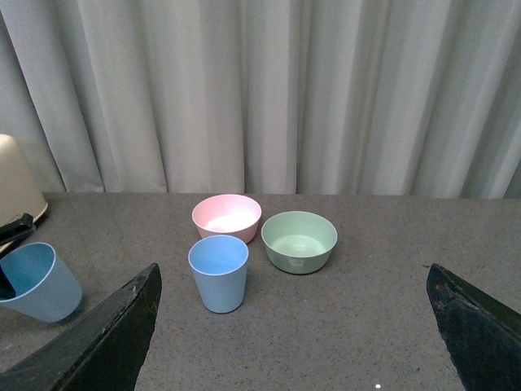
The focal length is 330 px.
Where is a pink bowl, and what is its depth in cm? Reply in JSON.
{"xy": [232, 215], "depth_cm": 61.6}
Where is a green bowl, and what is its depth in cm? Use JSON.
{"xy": [299, 239], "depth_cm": 56.0}
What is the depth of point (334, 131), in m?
0.654
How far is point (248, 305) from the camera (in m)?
0.442
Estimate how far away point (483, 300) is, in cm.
8.0
